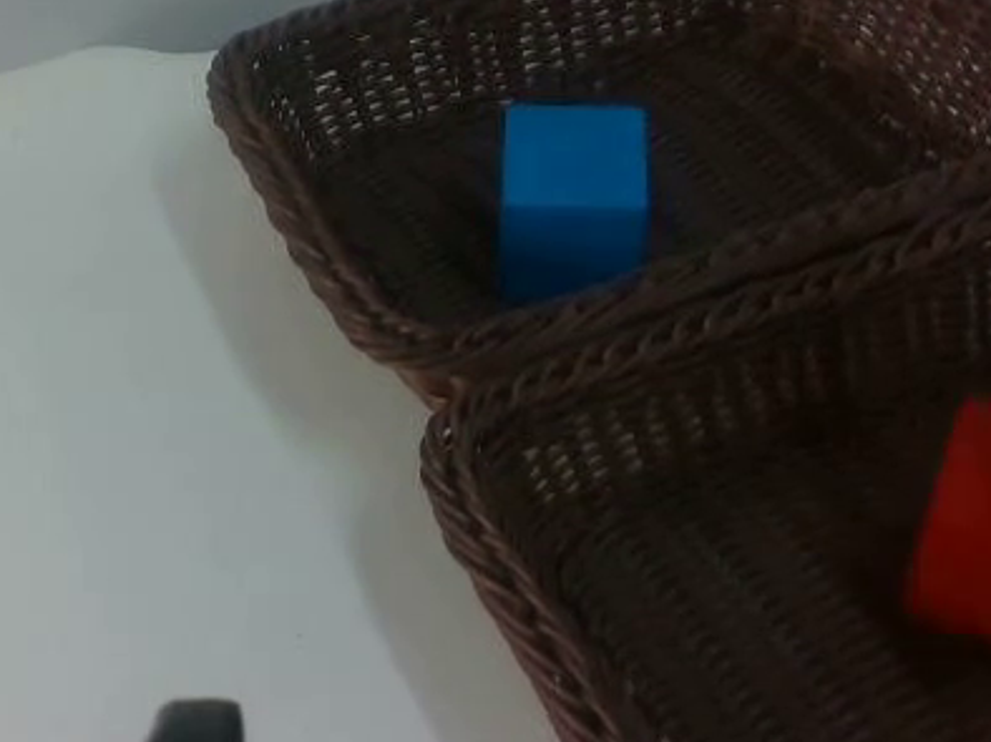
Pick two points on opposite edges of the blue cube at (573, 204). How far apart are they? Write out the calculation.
Actual size ≈ 4.9 cm
Endpoints: (501, 204), (647, 204)
Apparent size = 647 - 501 = 146 px
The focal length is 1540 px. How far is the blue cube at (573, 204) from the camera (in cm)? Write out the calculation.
Depth = focal length * actual size / apparent size = 1540 * 4.9 / 146 = 51.7 cm
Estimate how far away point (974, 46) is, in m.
0.584
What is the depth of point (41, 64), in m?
0.712
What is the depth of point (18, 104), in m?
0.694
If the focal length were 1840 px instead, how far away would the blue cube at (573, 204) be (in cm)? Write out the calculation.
Depth = focal length * actual size / apparent size = 1840 * 4.9 / 146 = 61.8 cm
